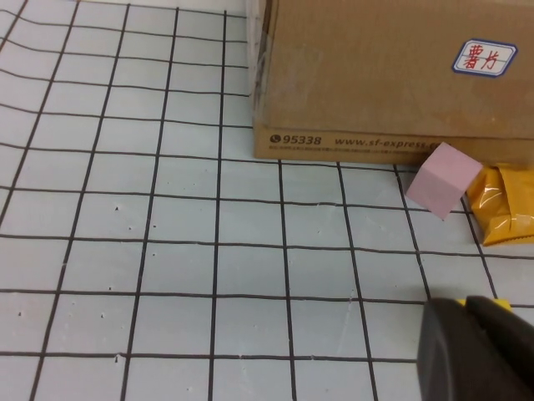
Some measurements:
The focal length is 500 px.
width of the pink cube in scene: 3.4 centimeters
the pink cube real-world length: 4.8 centimeters
